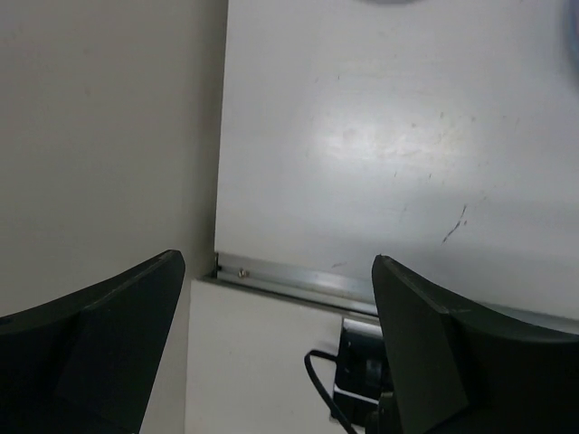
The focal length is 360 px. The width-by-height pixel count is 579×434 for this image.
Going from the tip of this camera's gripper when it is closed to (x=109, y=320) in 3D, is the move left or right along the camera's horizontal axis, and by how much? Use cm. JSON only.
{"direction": "left", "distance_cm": 4.1}

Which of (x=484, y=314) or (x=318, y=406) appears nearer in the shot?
(x=484, y=314)

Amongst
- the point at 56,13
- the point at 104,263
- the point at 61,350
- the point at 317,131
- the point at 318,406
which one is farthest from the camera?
the point at 318,406

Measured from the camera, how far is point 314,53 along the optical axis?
0.364 metres

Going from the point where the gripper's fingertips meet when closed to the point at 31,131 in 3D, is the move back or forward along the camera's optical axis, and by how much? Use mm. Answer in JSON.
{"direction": "forward", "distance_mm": 90}

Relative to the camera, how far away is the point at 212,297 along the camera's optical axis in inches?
17.12

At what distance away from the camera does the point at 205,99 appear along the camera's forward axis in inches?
16.18

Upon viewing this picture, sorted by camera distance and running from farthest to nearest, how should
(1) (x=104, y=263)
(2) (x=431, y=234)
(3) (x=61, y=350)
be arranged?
(2) (x=431, y=234) → (1) (x=104, y=263) → (3) (x=61, y=350)

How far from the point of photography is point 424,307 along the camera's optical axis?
0.091 m

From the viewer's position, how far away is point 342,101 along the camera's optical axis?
360mm

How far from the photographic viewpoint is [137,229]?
0.346m

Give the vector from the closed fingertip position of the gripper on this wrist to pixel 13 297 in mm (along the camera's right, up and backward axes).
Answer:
(-187, -37, -95)

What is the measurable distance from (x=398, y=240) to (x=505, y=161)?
11.9 centimetres

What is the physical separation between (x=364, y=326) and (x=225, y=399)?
208 millimetres

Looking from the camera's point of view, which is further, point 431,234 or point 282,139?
point 282,139

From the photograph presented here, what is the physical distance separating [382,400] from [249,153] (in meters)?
0.278

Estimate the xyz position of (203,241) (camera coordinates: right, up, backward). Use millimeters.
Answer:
(-108, -27, -445)

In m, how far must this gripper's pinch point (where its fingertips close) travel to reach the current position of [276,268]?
0.265

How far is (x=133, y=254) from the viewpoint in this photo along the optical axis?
344 mm

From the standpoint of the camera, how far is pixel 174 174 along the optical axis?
1.255 ft

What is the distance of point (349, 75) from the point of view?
1.162ft

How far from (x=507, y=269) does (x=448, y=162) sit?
113mm

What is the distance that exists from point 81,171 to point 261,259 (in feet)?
0.678

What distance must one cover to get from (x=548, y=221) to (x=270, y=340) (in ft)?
0.997

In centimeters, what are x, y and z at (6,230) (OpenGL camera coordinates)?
(-18.9, -0.6, -23.5)

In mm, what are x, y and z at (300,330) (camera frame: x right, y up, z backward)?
(13, -124, -399)

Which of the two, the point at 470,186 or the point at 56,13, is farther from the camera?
the point at 470,186
